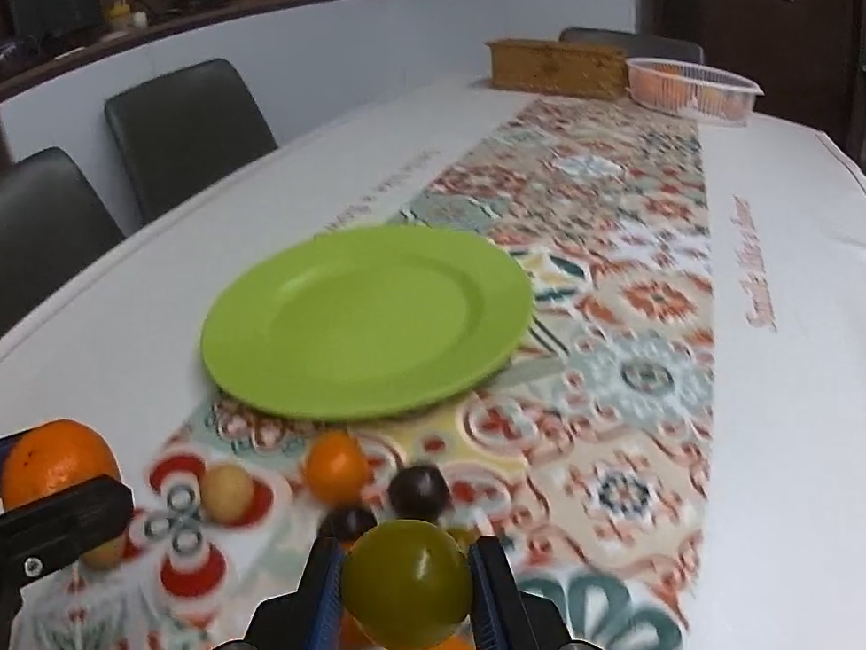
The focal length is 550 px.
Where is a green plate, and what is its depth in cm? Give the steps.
Location: (370, 320)
Opposite edges: (201, 343), (532, 302)
Size in pixels = sqrt((532 - 201)**2 + (343 - 302)**2) = 334 px
Physical size ~ 21.6 cm
Depth = focal length * physical size / size in pixels = 550 * 21.6 / 334 = 35.6 cm
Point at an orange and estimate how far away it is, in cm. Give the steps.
Location: (336, 473)
Opposite edges: (306, 485), (364, 455)
Size in pixels = sqrt((364 - 306)**2 + (485 - 455)**2) = 65 px
Physical size ~ 3.1 cm
Depth = focal length * physical size / size in pixels = 550 * 3.1 / 65 = 26.2 cm
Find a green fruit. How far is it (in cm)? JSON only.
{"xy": [405, 584], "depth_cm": 10.6}
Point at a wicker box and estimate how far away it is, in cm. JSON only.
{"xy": [523, 64], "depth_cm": 88.3}
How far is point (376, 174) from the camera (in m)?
0.60
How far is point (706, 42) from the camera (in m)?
1.64
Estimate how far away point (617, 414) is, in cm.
28.7
